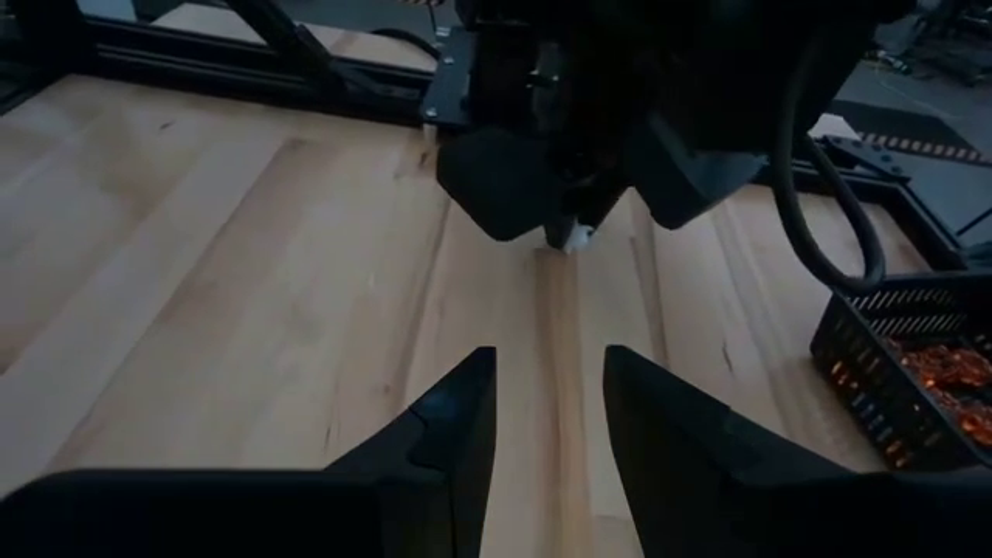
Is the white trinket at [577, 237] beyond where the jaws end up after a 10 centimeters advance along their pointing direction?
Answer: yep
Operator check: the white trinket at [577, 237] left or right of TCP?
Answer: right
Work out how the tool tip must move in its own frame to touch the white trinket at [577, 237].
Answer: 4.2 centimeters right, 4.2 centimeters down, 25.0 centimeters forward
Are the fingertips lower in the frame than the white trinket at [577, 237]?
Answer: yep
